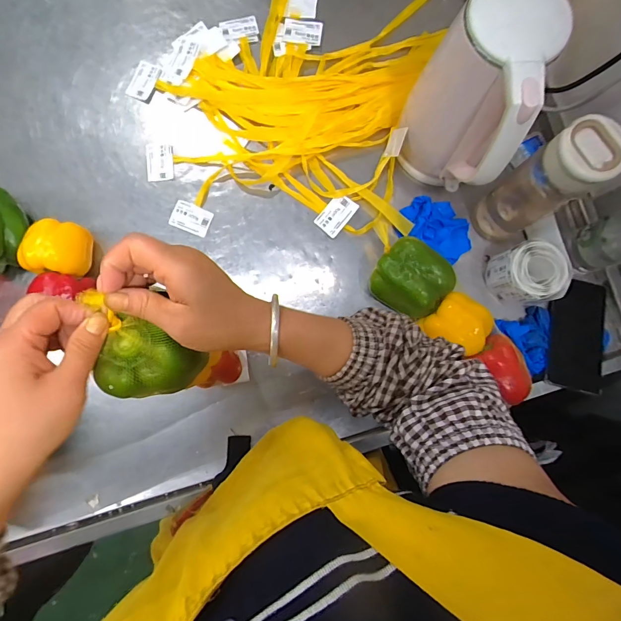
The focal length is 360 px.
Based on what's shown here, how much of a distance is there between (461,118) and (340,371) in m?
0.35

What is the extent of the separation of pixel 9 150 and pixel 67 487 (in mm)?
514

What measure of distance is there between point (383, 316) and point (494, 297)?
0.28 meters

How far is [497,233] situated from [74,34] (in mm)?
747

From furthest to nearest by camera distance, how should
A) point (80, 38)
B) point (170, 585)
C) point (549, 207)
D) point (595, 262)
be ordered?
point (80, 38), point (595, 262), point (549, 207), point (170, 585)

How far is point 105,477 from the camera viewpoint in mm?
514

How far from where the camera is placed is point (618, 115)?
0.47 m

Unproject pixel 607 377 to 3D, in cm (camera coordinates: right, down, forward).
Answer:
(44.5, 10.0, 54.4)

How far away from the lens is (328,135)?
55.3cm

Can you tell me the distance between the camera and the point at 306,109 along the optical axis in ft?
1.80

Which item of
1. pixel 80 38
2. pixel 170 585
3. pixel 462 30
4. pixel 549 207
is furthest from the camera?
pixel 80 38

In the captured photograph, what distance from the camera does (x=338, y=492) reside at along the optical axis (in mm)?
244

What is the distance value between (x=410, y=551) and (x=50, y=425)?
0.772 feet

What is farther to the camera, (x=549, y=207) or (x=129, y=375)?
(x=549, y=207)

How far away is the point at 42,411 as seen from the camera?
233mm

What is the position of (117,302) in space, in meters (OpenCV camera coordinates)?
(-0.136, -0.005, 0.257)

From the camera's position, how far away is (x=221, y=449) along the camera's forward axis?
0.52m

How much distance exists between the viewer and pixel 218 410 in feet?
1.72

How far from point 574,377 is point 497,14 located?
1.667 feet

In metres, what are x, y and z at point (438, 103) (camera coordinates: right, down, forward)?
(0.164, -0.264, 0.463)

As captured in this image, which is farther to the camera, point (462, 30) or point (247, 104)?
point (247, 104)

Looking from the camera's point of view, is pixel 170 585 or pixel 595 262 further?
pixel 595 262

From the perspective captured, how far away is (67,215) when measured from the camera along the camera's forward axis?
553mm
